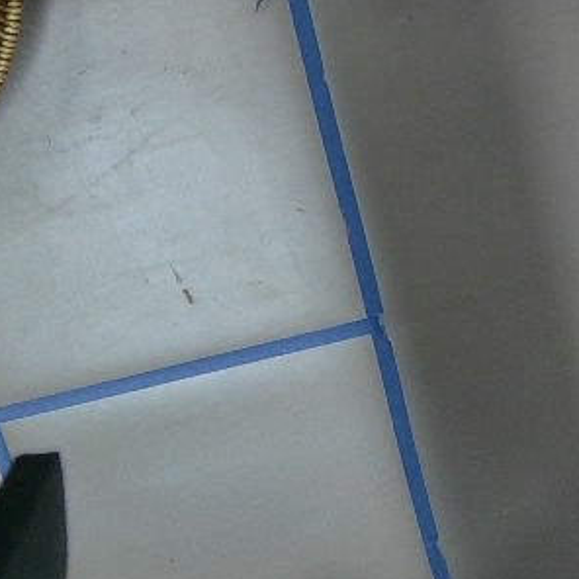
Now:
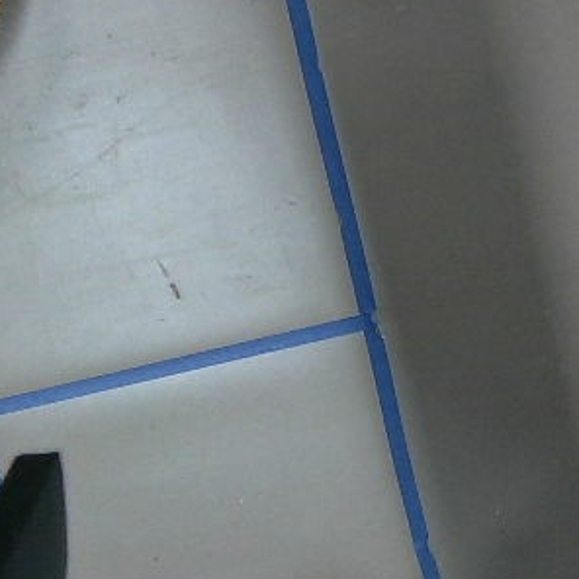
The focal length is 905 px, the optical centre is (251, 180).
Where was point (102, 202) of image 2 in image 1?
[118, 211]
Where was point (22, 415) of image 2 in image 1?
[41, 419]
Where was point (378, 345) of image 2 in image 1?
[385, 347]
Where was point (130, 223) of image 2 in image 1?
[144, 231]
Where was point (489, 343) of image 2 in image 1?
[494, 345]
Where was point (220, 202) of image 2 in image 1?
[230, 210]
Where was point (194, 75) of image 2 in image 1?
[205, 88]
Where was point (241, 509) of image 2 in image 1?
[254, 511]
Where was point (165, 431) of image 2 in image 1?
[179, 434]
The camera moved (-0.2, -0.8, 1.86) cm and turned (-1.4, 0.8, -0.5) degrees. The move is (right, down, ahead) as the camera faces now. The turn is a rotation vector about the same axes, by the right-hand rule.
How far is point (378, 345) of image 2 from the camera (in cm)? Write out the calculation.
Match in image 1: (385, 347)
Lens distortion: small
Corrected for the turn = (385, 347) rotated by (1.4, -0.8, 0.5) degrees = (370, 325)
Shift in y = 325 - 345 = -20 px
Pixels from centre = 325 - 180 = 145 px
Depth = (focal length × move down - pixels from centre × move ahead) / shift = (905 × (-0.8) - 145 × 1.86) / (-20) = (-724 - 269.7) / (-20) = -993.7 / (-20) = 49.7 cm
